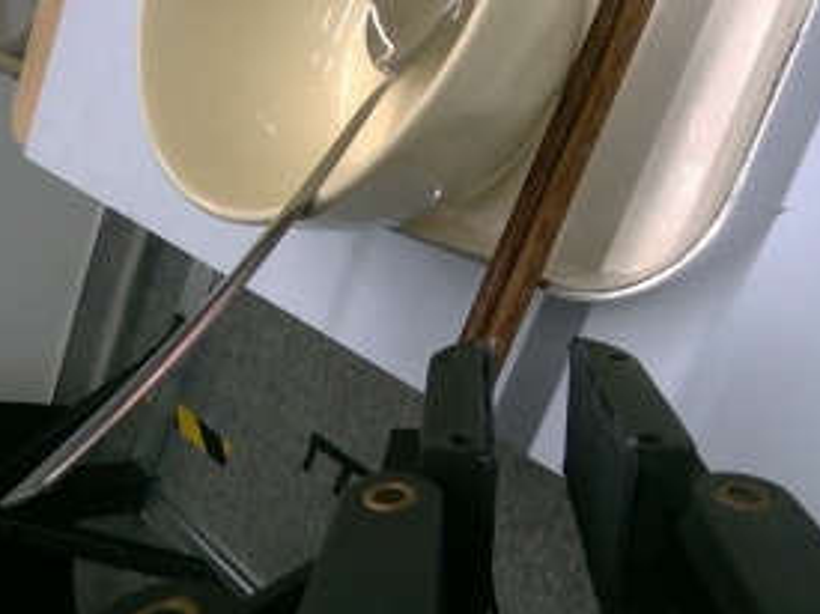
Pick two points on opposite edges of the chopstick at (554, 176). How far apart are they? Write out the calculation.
Real span ≈ 1.0 cm
Edges: (532, 167), (576, 185)
Span in the image = √((576 − 532)² + (185 − 167)²) = 48 px
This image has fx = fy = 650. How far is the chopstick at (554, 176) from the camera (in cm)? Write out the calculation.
Distance from the camera = focal length × real span / span in the image = 650 × 1.0 / 48 = 13.5 cm
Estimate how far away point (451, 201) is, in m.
0.158
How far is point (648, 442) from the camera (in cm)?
7.8
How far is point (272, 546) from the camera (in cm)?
111.0
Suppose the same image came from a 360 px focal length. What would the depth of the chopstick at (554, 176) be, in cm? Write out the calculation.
Distance from the camera = focal length × real span / span in the image = 360 × 1.0 / 48 = 7.5 cm
